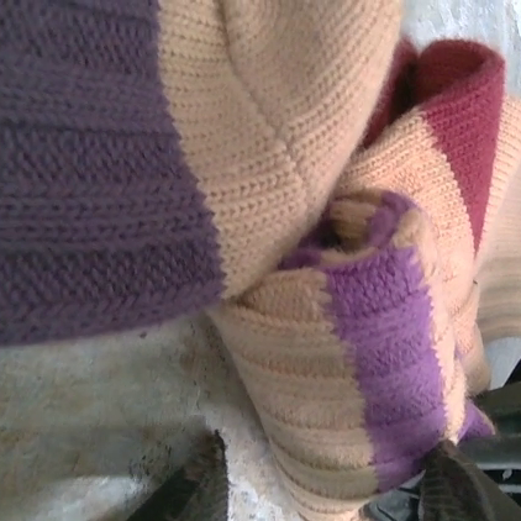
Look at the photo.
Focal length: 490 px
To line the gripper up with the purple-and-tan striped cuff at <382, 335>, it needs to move 0.8 cm right.
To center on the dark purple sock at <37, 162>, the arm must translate left.
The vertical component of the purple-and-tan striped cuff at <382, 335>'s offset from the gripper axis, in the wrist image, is 3.5 cm up.
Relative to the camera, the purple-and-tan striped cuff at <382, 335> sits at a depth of 7.3 cm.
